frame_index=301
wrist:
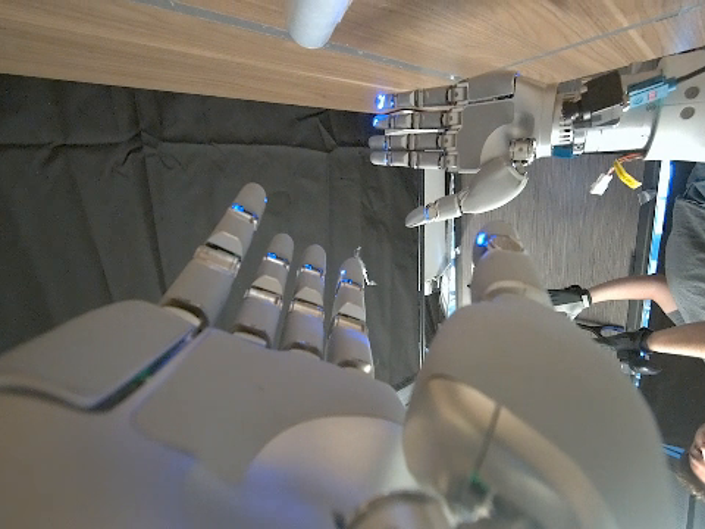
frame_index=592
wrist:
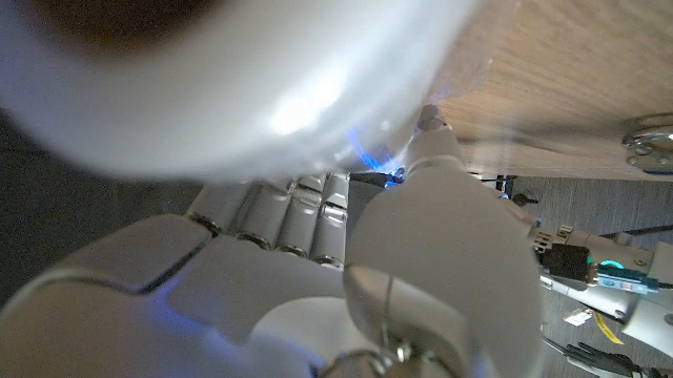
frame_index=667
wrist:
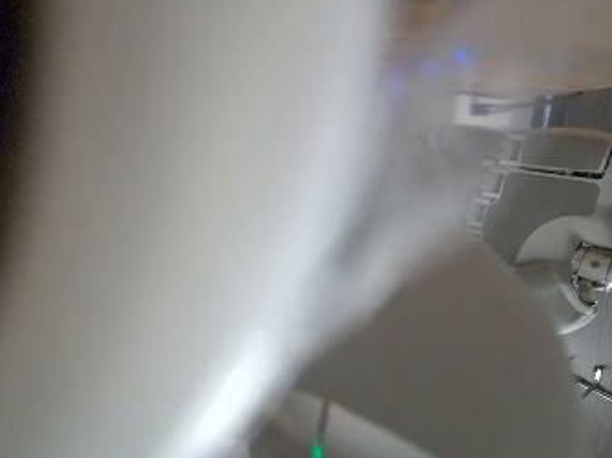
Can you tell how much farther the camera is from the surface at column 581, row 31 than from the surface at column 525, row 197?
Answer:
130 millimetres
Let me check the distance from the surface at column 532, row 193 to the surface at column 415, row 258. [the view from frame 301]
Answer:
1304 millimetres
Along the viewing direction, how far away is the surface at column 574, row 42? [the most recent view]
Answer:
472 millimetres
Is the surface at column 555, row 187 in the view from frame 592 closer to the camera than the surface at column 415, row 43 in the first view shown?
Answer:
No
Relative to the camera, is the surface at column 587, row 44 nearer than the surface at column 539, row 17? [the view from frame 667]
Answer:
No
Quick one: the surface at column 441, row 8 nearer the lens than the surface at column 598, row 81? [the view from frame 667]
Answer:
Yes
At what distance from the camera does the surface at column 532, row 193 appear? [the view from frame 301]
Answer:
1985 millimetres
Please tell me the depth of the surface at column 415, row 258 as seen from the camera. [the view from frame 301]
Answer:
1118 millimetres
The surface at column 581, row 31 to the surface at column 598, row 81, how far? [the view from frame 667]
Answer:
279 millimetres
